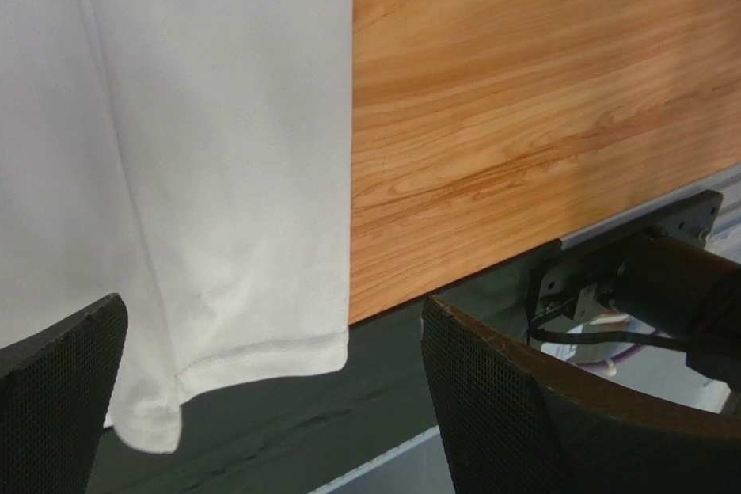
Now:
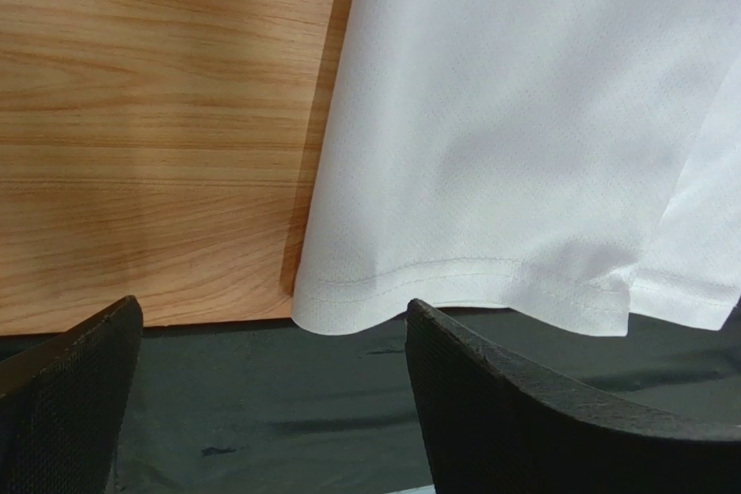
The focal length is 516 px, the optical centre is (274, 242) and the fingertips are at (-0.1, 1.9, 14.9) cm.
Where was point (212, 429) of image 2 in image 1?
out of view
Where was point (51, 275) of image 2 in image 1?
out of view
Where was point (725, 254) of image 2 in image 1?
[310, 314]
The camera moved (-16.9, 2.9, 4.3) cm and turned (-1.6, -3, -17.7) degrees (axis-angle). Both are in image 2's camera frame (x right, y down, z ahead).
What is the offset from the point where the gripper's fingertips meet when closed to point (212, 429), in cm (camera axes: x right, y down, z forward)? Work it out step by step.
Match in image 1: out of view, so can't triangulate
Estimated depth ≈ 20.1 cm
Right of the camera = (x - centre x) · depth / focal length = (212 - 274) · 20.1 / 516 = -2.4 cm
Down from the camera = (y - centre y) · depth / focal length = (429 - 242) · 20.1 / 516 = 7.3 cm
Offset = (right, down, depth) - fingertips = (-2.4, 7.3, 20.1) - (-0.1, 1.9, 14.9) = (-2.3, 5.4, 5.2) cm
Would the fingertips close on that exact spot? no
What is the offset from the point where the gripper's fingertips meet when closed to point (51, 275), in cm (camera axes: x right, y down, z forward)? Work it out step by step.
Match in image 1: out of view, so can't triangulate
Estimated depth ≈ 14.9 cm
Right of the camera = (x - centre x) · depth / focal length = (51 - 274) · 14.9 / 516 = -6.4 cm
Down from the camera = (y - centre y) · depth / focal length = (275 - 242) · 14.9 / 516 = 1.0 cm
Offset = (right, down, depth) - fingertips = (-6.4, 1.0, 14.9) - (-0.1, 1.9, 14.9) = (-6.3, -0.9, 0.0) cm
Would the fingertips close on that exact spot? no
